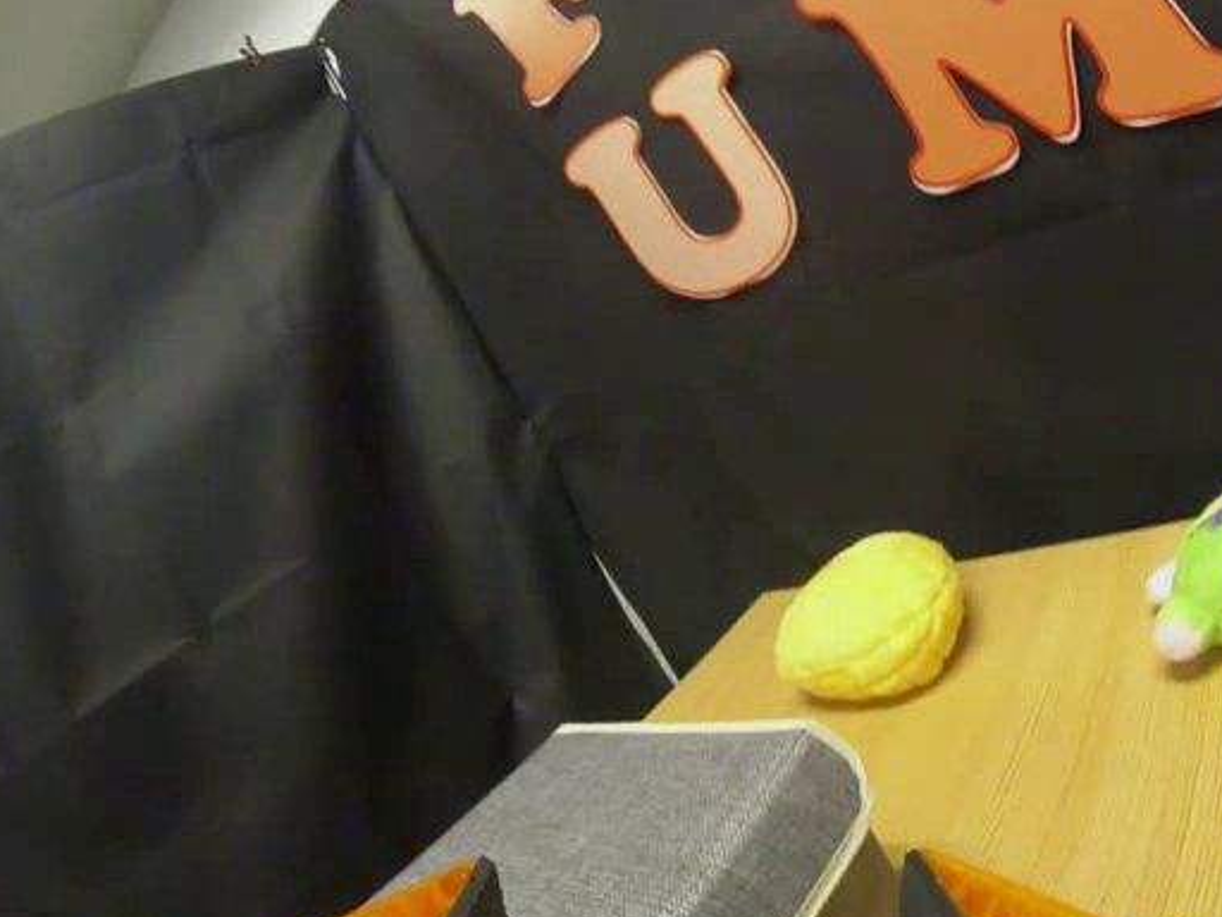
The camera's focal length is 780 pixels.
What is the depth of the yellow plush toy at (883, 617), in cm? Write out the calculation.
Actual span: about 14.2 cm
Endpoints: (784, 617), (960, 617)
Apparent span = 960 - 784 = 176 px
Depth = focal length * actual span / apparent span = 780 * 14.2 / 176 = 62.9 cm
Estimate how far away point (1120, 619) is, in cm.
55.1
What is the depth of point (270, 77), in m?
1.097
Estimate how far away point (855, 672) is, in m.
0.585
